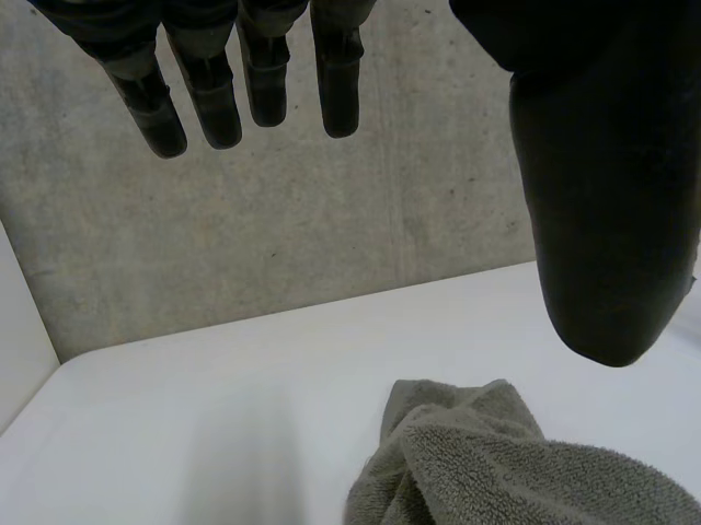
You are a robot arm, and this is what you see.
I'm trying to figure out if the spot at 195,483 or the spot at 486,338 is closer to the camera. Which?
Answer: the spot at 195,483
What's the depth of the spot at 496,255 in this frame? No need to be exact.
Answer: approximately 776 millimetres
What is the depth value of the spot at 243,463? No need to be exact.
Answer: approximately 402 millimetres
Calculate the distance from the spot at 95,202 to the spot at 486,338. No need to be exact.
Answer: approximately 581 millimetres
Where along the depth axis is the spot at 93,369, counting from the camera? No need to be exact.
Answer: approximately 617 millimetres
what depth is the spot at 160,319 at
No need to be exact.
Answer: approximately 687 millimetres
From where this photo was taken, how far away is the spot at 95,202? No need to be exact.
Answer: approximately 616 millimetres
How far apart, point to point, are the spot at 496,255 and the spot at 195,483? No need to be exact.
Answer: approximately 601 millimetres
